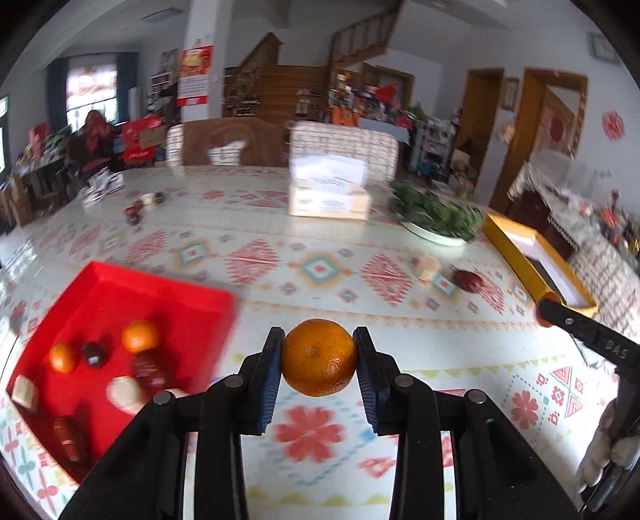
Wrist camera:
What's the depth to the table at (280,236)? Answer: 37.7 cm.
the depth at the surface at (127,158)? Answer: 185.0 cm.
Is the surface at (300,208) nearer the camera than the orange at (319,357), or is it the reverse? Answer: The orange at (319,357).
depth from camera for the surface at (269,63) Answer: 333.8 cm.
